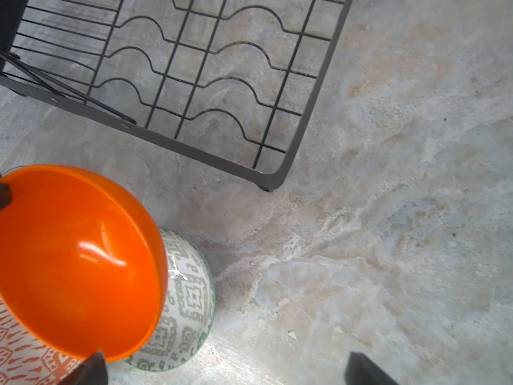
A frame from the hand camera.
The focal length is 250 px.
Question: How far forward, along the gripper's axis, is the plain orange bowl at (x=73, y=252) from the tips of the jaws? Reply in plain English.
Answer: 8 cm more.

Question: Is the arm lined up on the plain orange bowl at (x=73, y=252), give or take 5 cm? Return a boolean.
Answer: False

